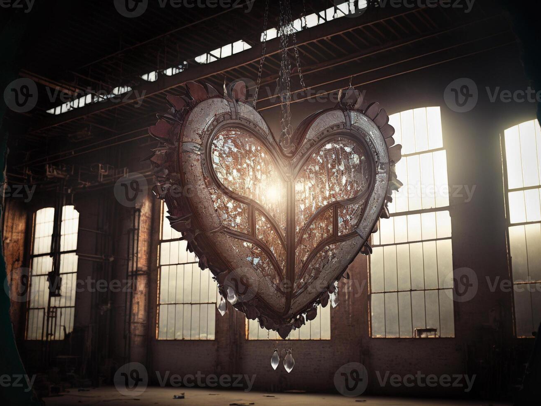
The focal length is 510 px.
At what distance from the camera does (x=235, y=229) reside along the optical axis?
7.03 ft

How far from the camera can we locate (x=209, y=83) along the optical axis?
39.9 feet

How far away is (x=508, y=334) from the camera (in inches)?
368

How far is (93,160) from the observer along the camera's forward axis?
16988 millimetres

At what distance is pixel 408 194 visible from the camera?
36.8 ft

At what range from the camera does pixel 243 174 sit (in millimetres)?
2226

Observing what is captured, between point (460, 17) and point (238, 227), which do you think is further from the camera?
point (460, 17)

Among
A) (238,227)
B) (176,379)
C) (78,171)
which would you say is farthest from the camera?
(78,171)

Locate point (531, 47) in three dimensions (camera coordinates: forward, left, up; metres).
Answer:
(2.02, -1.03, 0.61)

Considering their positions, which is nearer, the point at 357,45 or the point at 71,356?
the point at 357,45

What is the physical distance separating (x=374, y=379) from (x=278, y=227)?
9381 mm

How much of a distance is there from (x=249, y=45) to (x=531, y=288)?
742cm

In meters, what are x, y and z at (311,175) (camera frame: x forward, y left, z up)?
(2.49, -0.20, 0.13)

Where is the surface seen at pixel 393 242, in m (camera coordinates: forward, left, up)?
(11.19, -2.70, -0.88)

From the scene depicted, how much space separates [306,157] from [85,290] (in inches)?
611

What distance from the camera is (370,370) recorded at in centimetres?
1078

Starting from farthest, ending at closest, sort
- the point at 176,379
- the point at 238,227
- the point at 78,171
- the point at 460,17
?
the point at 78,171 > the point at 176,379 > the point at 460,17 > the point at 238,227

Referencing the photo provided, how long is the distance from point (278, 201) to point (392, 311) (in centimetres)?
924

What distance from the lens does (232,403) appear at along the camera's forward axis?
9741mm

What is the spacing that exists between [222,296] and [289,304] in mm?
300

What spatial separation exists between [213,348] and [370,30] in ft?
28.4

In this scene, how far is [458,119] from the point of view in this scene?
10.6 meters

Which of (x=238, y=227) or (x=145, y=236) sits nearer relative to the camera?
(x=238, y=227)
